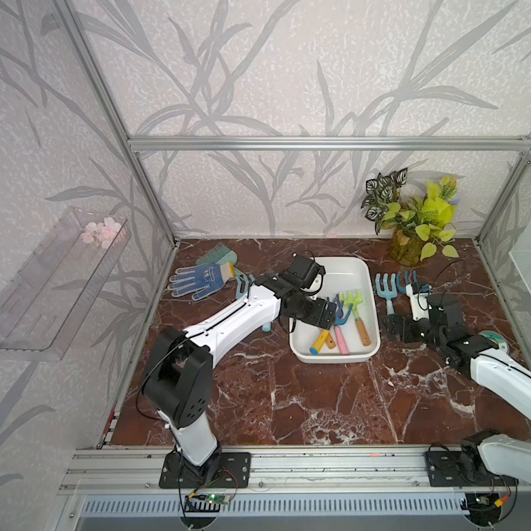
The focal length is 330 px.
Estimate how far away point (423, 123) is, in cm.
94.6
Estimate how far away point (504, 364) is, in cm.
55.6
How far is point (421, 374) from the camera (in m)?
0.90
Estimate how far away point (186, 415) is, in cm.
46.8
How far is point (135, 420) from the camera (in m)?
0.83
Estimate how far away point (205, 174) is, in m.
1.06
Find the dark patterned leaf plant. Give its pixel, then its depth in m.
(382, 190), 1.055 m
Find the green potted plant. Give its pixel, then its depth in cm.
(416, 228), 94.1 cm
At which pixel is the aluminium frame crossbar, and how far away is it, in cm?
(135, 144), 95.2 cm
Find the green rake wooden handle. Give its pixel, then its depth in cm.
(356, 298), 104.7 cm
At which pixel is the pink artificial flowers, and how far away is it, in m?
(104, 233), 0.779 m
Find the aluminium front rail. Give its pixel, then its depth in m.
(87, 471), 0.766 m
